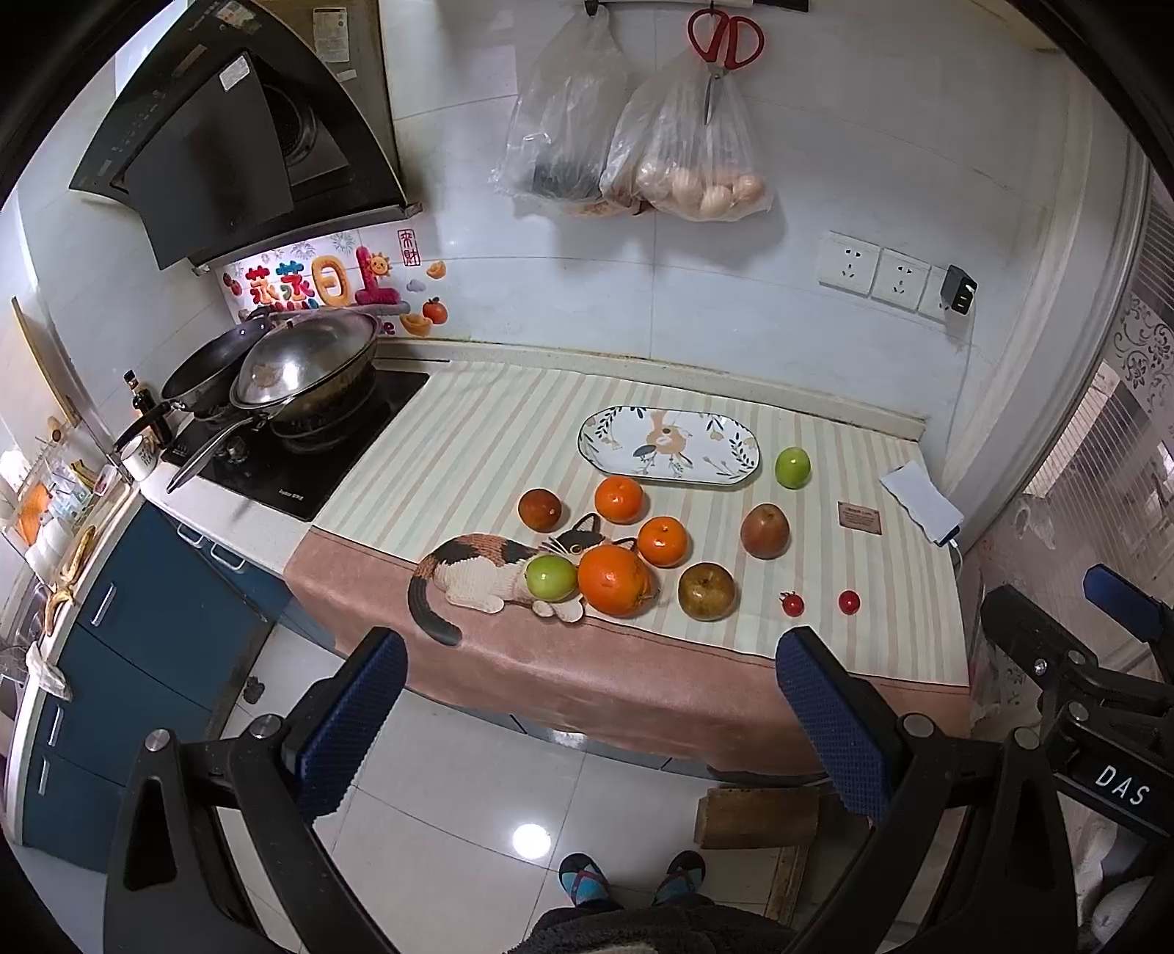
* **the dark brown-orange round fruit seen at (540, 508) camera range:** 56.9 centimetres
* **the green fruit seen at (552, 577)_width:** 5.7 centimetres
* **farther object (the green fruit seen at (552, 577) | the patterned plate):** the patterned plate
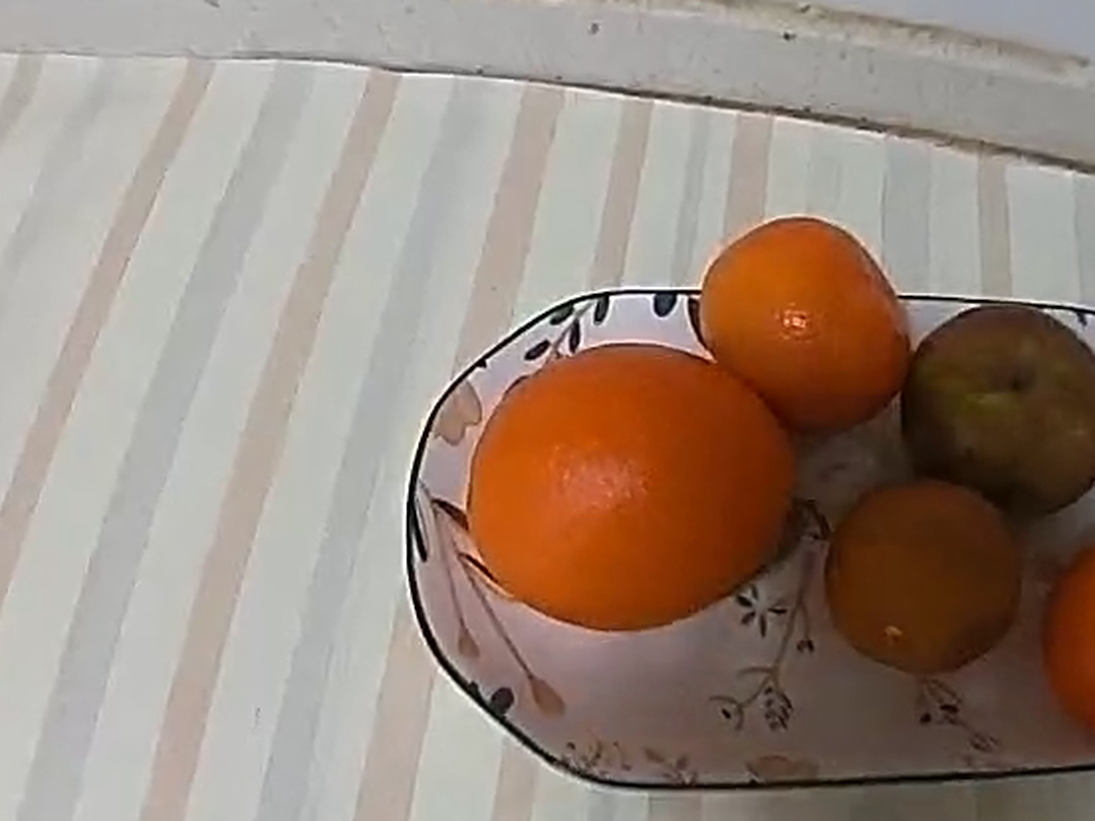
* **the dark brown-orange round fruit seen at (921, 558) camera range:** 31.4 centimetres
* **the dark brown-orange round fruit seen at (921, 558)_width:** 5.3 centimetres
